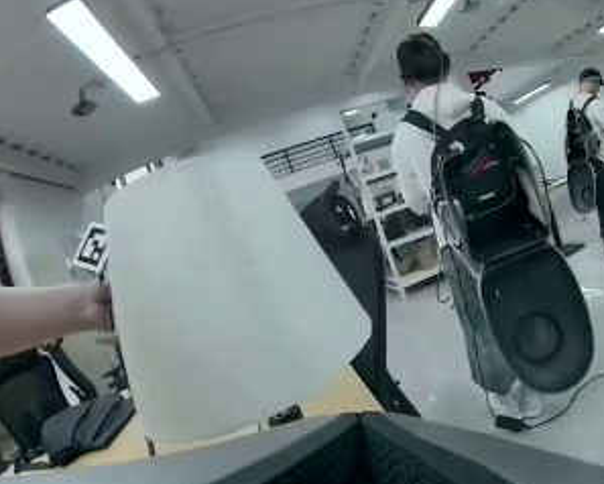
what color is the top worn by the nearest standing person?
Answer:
white
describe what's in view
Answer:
A hand holds a big pale tapered object over a table in a bright workshop, with two people wearing black backpacks standing to the right near white shelves.
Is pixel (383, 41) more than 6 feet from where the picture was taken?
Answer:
yep
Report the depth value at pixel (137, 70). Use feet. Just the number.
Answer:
6
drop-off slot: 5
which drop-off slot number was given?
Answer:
slot 5
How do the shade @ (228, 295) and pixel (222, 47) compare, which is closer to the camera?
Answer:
shade @ (228, 295)
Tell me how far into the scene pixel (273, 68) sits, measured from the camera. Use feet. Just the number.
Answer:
10
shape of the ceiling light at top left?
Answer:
long rectangle
